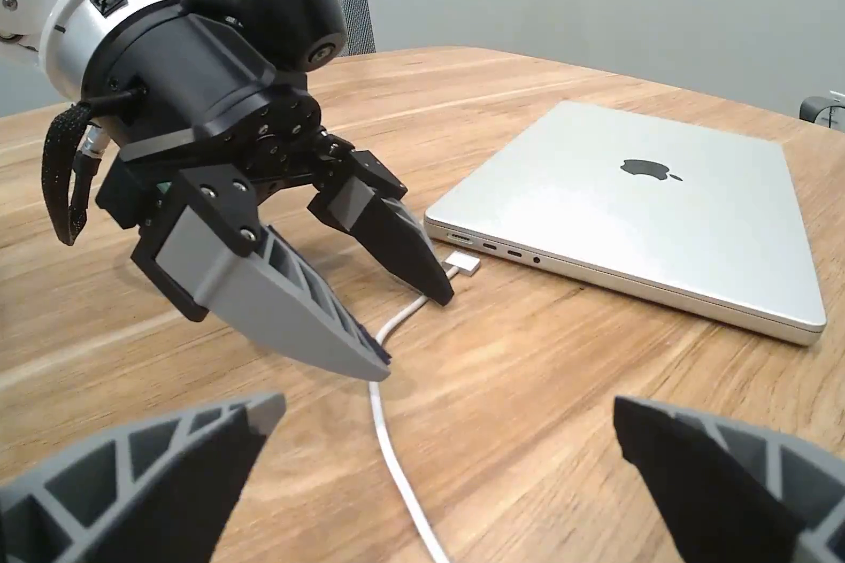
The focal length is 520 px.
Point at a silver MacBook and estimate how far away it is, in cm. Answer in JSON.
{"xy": [673, 214], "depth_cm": 32.2}
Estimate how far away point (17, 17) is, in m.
0.193
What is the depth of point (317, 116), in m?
0.236
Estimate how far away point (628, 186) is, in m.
0.354
